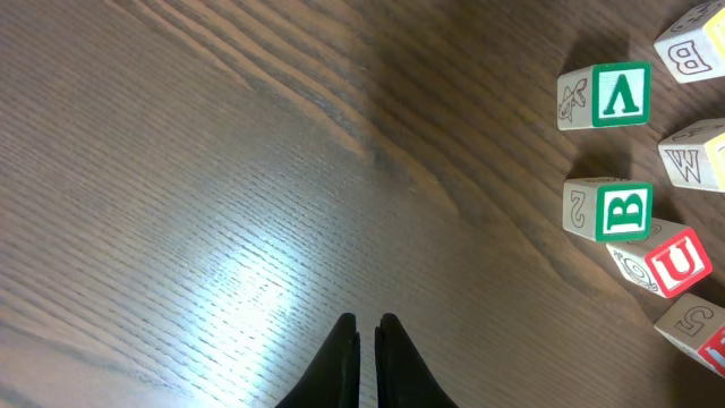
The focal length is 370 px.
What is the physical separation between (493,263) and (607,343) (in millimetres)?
97

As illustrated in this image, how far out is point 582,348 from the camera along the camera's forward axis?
0.23 meters

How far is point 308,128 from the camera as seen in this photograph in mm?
204

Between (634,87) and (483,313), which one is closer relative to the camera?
(634,87)

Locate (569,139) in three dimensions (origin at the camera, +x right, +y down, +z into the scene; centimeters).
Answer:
(11.8, -3.8, 21.2)

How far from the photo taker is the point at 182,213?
0.21 meters

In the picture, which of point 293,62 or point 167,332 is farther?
point 167,332

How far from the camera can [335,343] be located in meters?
0.07

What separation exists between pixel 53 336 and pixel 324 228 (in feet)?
0.57

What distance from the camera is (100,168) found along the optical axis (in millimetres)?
202

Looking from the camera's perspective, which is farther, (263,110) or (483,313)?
(483,313)

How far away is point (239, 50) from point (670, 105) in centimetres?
24.6

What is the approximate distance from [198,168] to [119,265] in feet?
0.25

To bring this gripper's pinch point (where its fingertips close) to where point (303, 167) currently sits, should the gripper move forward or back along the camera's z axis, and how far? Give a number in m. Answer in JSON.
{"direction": "forward", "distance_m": 0.112}

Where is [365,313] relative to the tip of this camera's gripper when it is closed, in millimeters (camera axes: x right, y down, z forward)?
(1, 32, 128)

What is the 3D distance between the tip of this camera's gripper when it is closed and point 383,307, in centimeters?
13.2

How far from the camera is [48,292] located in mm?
212

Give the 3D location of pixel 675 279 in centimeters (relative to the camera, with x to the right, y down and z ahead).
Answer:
(16.8, 4.0, 19.7)

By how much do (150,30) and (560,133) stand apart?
0.23 meters

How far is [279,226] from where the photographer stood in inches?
8.36

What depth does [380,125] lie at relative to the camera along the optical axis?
0.21 meters

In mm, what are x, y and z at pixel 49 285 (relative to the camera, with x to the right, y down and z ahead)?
(-183, 47, 211)

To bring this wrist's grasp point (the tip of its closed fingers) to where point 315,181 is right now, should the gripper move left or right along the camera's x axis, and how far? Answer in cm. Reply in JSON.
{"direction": "left", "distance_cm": 2.7}

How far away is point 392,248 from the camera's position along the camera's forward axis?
218 millimetres

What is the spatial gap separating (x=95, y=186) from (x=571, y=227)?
0.27 m
